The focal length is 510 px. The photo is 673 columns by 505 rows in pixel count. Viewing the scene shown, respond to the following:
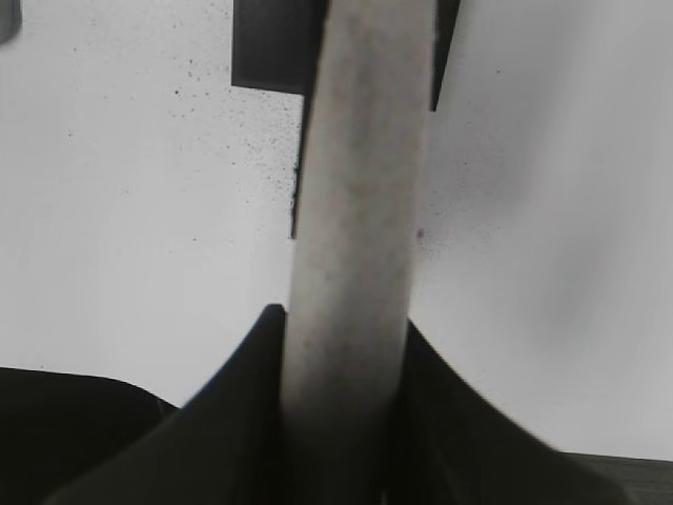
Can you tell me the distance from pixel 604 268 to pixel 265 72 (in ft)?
0.576

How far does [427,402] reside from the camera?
0.256ft

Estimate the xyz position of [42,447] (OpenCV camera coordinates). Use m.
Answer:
(-0.167, 0.121, 0.294)

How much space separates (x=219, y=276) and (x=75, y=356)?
0.090 m

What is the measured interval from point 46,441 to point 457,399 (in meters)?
0.295

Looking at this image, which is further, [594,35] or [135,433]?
[135,433]

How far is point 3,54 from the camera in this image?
0.190 m

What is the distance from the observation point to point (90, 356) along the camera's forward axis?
0.859 feet

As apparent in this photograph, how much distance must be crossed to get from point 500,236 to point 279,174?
102 mm

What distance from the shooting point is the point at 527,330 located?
259mm

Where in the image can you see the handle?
(362,158)

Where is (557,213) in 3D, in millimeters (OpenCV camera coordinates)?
(96, -9, 227)

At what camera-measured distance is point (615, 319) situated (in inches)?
10.10

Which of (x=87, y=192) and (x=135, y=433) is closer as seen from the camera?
(x=87, y=192)

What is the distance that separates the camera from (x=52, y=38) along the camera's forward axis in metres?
0.188

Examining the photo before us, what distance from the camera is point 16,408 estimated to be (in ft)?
0.923

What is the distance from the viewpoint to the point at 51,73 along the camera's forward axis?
194mm
